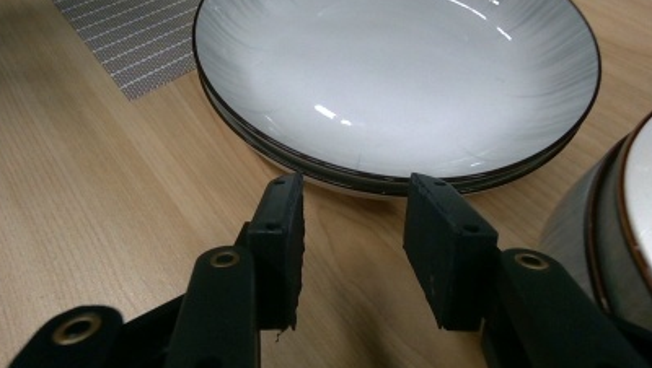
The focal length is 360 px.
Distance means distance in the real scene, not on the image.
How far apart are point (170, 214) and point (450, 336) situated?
122 mm

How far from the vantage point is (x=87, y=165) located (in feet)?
0.534

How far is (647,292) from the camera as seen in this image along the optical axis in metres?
0.063

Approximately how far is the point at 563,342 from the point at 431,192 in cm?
4.4

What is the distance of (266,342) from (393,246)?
0.061 m

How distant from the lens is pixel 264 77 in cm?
17.5

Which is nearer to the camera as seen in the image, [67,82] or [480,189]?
[480,189]

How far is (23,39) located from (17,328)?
176 millimetres

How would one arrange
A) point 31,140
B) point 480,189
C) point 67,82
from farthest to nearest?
point 67,82 → point 31,140 → point 480,189

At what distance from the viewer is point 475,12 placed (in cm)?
20.2

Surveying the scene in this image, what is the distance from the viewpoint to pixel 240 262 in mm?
68

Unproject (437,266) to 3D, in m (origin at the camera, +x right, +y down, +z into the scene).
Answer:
(0.025, 0.018, 0.080)

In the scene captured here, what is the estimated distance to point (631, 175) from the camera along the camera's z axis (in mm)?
75

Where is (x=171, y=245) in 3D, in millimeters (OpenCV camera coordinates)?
(-63, 25, 143)

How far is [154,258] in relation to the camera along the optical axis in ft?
0.461

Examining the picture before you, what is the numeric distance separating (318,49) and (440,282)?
0.496 ft

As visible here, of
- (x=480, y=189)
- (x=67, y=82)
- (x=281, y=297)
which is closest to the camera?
(x=281, y=297)

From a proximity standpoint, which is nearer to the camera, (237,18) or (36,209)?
(36,209)

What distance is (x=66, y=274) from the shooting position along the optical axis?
136mm

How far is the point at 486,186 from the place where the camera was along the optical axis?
12.2 cm

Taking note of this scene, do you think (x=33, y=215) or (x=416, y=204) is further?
(x=33, y=215)

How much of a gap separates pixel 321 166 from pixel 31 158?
14.5 cm

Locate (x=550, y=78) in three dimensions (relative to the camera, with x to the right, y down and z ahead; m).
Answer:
(0.103, -0.048, 0.163)
